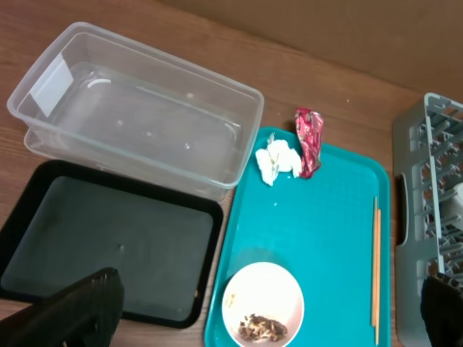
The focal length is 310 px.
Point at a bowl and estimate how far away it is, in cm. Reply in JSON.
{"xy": [263, 293], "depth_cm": 48.1}
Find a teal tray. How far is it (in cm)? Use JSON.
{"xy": [302, 220], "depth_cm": 56.5}
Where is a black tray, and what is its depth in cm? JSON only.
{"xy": [130, 226], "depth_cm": 47.2}
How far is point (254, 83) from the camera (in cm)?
65.8
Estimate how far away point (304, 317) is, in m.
0.500
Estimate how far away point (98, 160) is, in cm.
45.1
